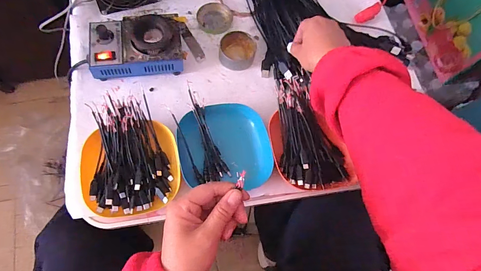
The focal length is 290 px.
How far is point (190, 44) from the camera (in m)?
0.533
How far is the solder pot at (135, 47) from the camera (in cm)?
49.0
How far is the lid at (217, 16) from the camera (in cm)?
55.2
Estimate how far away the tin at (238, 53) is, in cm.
51.4
